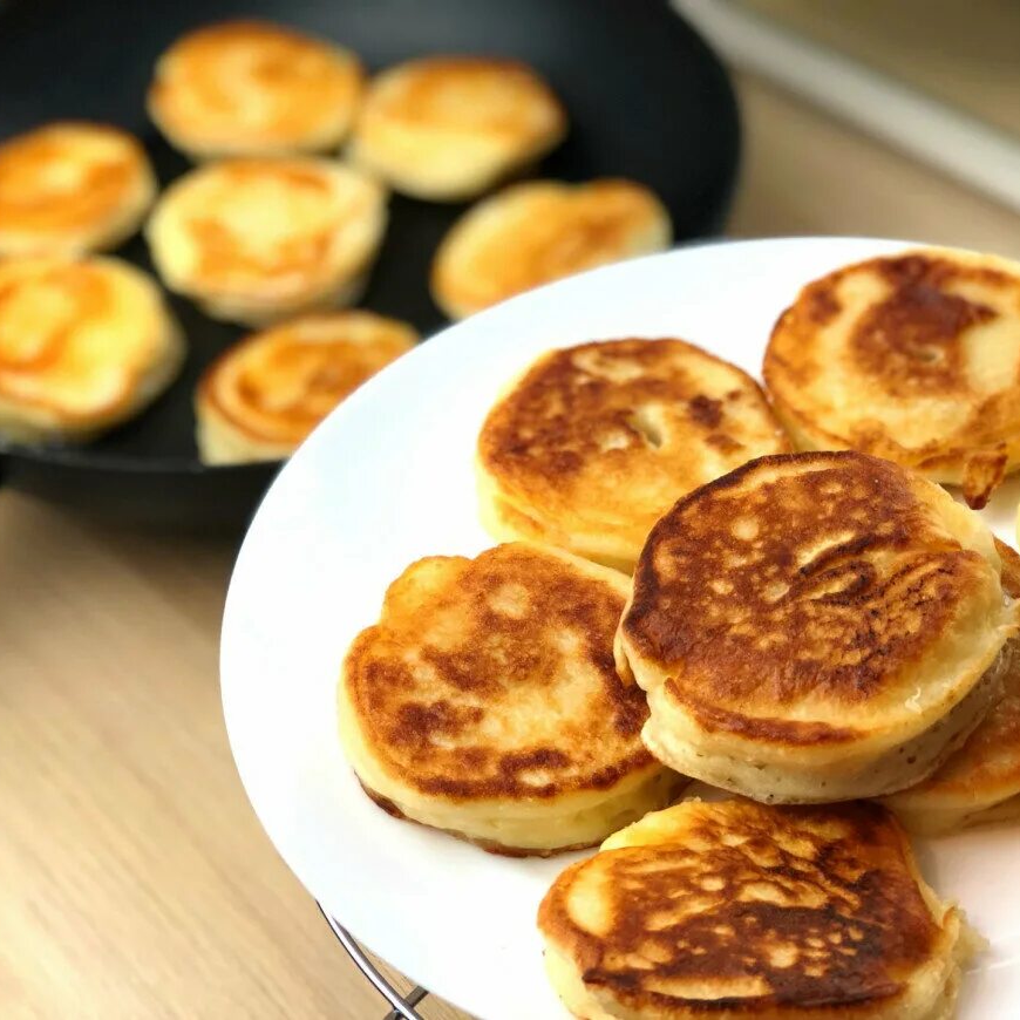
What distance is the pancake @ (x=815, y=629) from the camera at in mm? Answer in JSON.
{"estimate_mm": 503}
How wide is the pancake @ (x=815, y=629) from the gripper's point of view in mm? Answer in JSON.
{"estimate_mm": 77}
